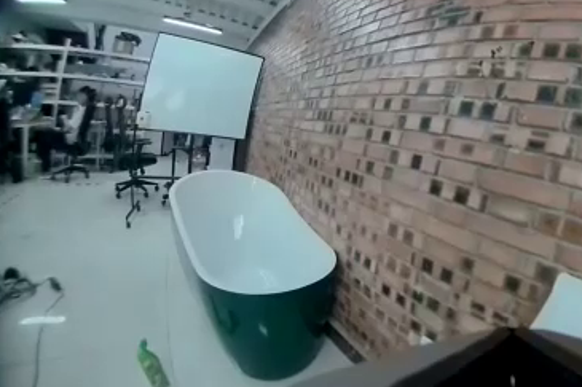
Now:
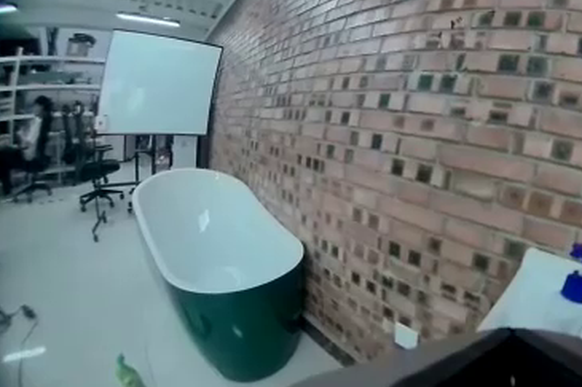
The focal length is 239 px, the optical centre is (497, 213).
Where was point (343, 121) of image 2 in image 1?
[384, 140]
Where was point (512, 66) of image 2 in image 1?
[550, 96]
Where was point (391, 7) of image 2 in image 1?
[433, 33]
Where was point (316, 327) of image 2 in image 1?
[341, 333]
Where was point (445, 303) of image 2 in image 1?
[473, 321]
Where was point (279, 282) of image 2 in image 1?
[310, 288]
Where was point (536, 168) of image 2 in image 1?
[571, 196]
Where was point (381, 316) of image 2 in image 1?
[408, 328]
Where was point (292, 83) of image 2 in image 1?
[334, 99]
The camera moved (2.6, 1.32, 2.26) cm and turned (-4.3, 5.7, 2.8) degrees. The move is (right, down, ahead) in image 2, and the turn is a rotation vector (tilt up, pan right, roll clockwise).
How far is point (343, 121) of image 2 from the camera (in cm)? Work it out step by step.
Same point in image 1: (384, 140)
Lens distortion: too large to triangulate
Depth ≈ 67.8 cm
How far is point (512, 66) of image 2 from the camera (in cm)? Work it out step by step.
Same point in image 1: (550, 96)
Lens distortion: too large to triangulate
Depth ≈ 49.5 cm
